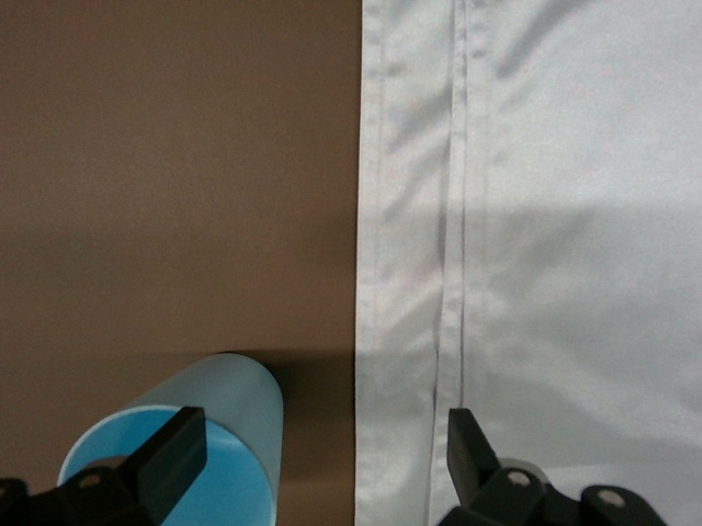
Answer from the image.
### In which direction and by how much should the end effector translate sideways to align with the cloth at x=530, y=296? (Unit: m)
0.101 m to the right

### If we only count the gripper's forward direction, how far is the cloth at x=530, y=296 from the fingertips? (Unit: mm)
Roughly 60 mm

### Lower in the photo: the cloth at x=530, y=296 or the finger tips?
The finger tips

